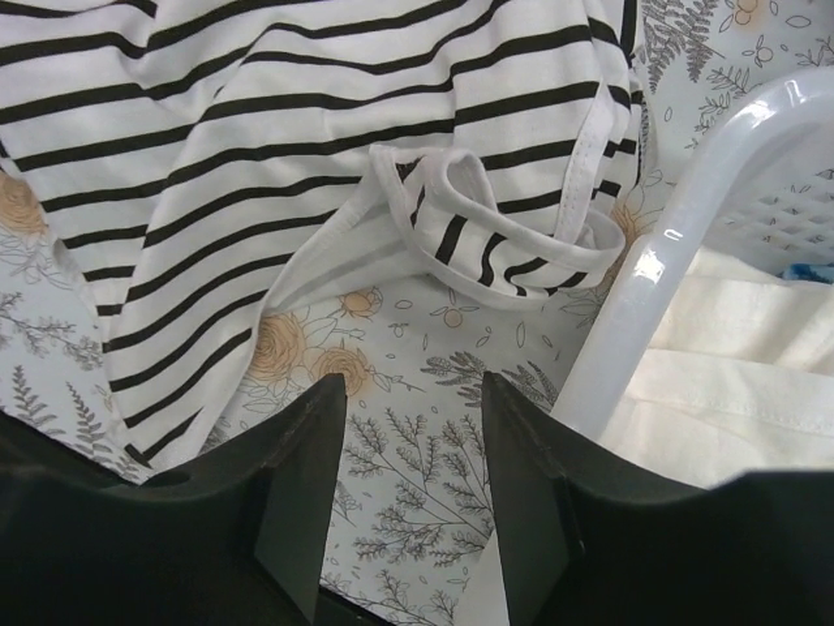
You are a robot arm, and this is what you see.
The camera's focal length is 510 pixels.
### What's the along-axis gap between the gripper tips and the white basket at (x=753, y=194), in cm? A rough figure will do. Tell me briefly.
Approximately 7 centimeters.

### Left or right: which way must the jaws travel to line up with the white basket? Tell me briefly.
Going by the photo, right.

